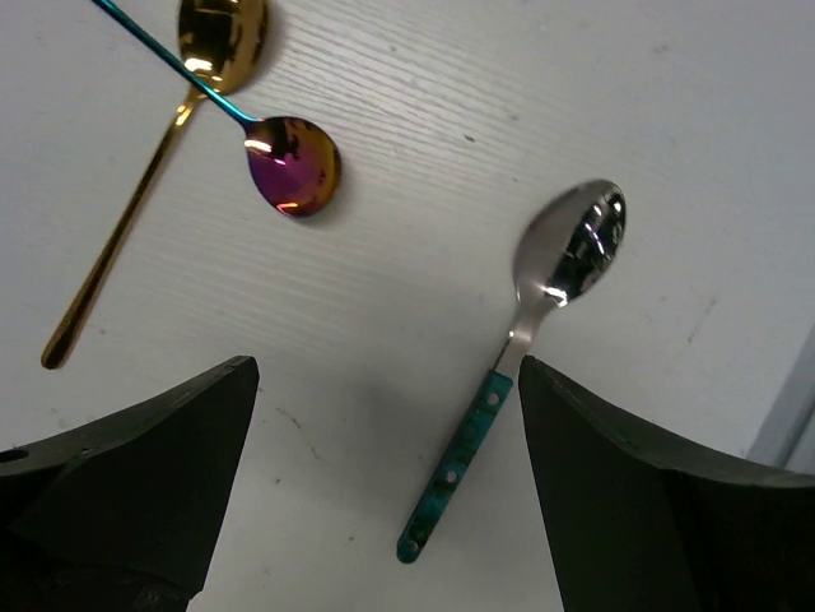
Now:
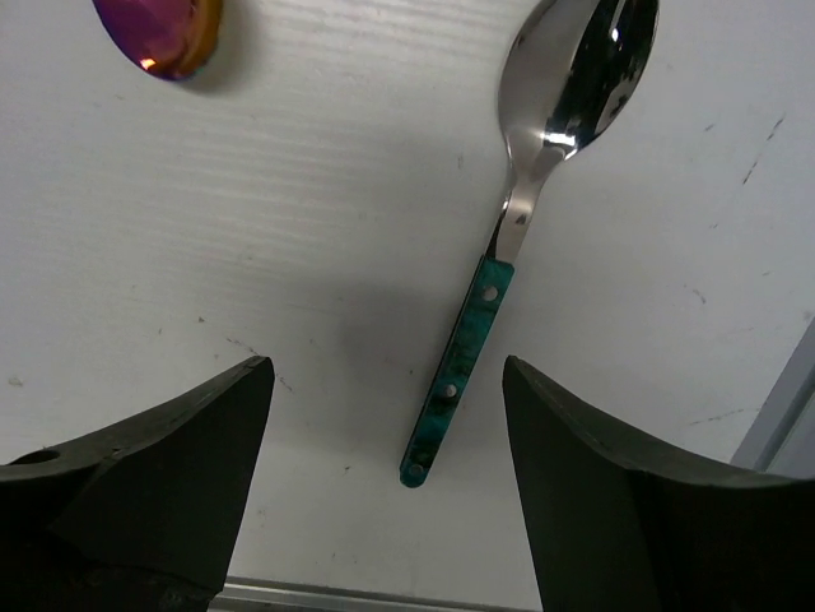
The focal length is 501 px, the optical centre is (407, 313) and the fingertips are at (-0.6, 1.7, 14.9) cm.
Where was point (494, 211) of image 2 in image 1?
[502, 338]
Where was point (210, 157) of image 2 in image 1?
[299, 268]
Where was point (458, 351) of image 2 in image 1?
[462, 443]
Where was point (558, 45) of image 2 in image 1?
[558, 230]
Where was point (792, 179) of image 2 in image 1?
[724, 344]
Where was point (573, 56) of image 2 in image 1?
[569, 239]
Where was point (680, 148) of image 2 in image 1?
[642, 310]
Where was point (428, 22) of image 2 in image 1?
[471, 202]
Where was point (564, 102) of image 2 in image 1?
[561, 268]
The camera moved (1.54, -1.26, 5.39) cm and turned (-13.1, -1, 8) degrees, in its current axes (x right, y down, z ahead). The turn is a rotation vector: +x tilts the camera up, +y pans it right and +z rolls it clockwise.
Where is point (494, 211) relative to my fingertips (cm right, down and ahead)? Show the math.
In image 1: (502, 338)
Lens distortion: small
Corrected for the turn = (502, 338) rotated by (13.1, 1, -8) degrees = (507, 208)
Shift in x = 507 - 494 = 13 px
Pixels from centre = 507 - 407 = 100 px
Depth = (focal length * move right - pixels from centre * move ahead) / shift = (501 * 1.54 - 100 * 5.39) / 13 = (771.54 - 539) / 13 = 232.54 / 13 = 17.9 cm
Right of the camera = (x - centre x) * depth / focal length = (494 - 407) * 17.9 / 501 = 3.1 cm
Down from the camera = (y - centre y) * depth / focal length = (211 - 313) * 17.9 / 501 = -3.6 cm
Offset = (right, down, depth) - fingertips = (3.1, -3.6, 17.9) - (-0.6, 1.7, 14.9) = (3.7, -5.3, 3.0) cm
Between the fingers? no
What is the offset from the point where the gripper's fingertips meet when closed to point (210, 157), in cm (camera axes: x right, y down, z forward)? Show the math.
In image 1: (299, 268)
Lens distortion: small
Corrected for the turn = (299, 268) rotated by (13.1, 1, -8) degrees = (290, 165)
Shift in x = 290 - 210 = 80 px
Pixels from centre = 290 - 407 = -117 px
Depth = (focal length * move right - pixels from centre * move ahead) / shift = (501 * 1.54 - (-117) * 5.39) / 80 = (771.54 - (-630.63)) / 80 = 1402.17 / 80 = 17.5 cm
Right of the camera = (x - centre x) * depth / focal length = (210 - 407) * 17.5 / 501 = -6.9 cm
Down from the camera = (y - centre y) * depth / focal length = (157 - 313) * 17.5 / 501 = -5.4 cm
Offset = (right, down, depth) - fingertips = (-6.9, -5.4, 17.5) - (-0.6, 1.7, 14.9) = (-6.3, -7.1, 2.6) cm
Between the fingers? no
